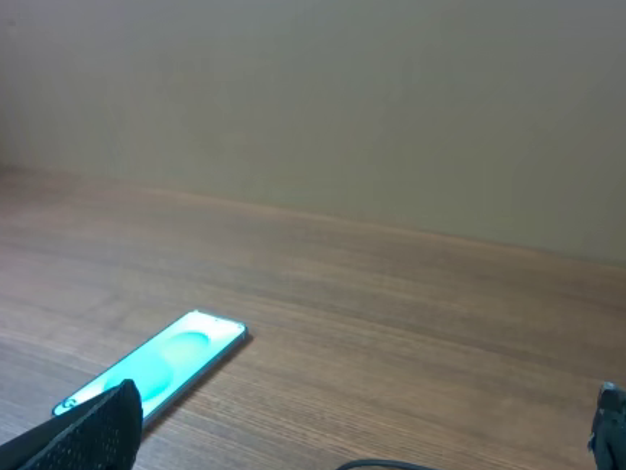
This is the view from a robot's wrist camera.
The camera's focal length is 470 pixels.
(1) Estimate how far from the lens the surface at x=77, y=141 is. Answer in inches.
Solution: 33.3 inches
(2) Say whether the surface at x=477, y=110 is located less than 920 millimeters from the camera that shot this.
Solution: yes
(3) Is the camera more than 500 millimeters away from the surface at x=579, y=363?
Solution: no
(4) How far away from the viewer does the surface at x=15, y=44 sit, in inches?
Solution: 32.2 inches
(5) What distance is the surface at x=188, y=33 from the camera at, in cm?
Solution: 67.4 centimeters
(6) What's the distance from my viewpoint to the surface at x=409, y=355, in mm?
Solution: 395 millimeters
